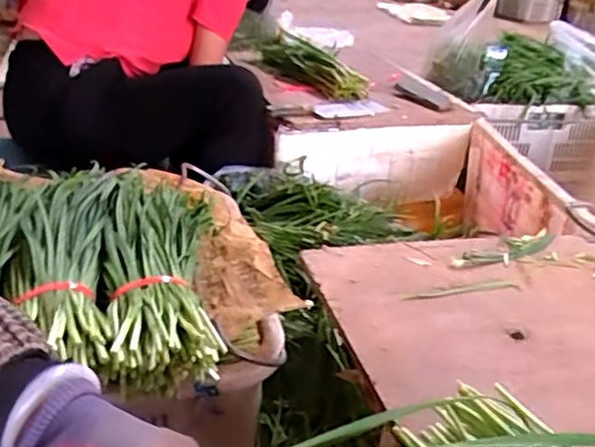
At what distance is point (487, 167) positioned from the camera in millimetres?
1511

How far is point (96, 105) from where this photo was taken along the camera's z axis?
4.689 feet

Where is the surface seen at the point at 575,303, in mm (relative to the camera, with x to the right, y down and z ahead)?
(369, 106, 806)

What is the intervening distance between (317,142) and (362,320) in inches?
29.91

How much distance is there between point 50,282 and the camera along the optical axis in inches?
25.44

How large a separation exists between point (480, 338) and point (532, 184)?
0.636 meters

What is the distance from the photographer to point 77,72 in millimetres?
1379

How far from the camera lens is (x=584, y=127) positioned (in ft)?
5.385

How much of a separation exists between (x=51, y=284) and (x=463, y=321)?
1.579 ft

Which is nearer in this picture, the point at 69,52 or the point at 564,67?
the point at 69,52

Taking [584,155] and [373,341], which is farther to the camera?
[584,155]

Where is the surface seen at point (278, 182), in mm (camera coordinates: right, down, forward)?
(-42, -90, 1328)

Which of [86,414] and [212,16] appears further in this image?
[212,16]

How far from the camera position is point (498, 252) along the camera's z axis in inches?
36.13

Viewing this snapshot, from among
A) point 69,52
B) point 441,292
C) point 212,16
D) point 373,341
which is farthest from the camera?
point 212,16

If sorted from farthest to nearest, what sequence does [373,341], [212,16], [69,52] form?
[212,16], [69,52], [373,341]

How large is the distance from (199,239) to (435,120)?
0.717 metres

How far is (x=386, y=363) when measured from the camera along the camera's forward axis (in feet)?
2.195

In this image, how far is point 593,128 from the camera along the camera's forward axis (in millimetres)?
1625

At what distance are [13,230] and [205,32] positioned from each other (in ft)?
3.217

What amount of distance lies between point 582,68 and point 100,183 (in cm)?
138.3

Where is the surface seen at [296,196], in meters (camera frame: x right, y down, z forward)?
(-0.003, -0.057, 1.303)

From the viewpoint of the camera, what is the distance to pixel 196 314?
0.630 metres
